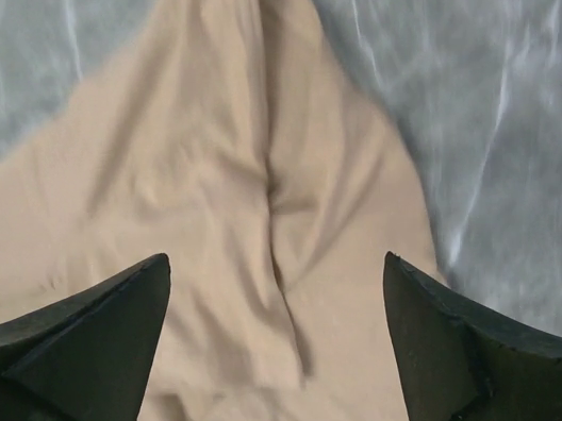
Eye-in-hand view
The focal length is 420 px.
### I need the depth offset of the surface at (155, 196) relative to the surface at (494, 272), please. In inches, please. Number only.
2.2

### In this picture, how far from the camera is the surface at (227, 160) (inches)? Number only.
11.7

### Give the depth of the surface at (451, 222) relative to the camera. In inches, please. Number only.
10.3

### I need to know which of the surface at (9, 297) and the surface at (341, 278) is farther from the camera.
surface at (9, 297)

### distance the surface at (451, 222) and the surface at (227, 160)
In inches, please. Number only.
6.1

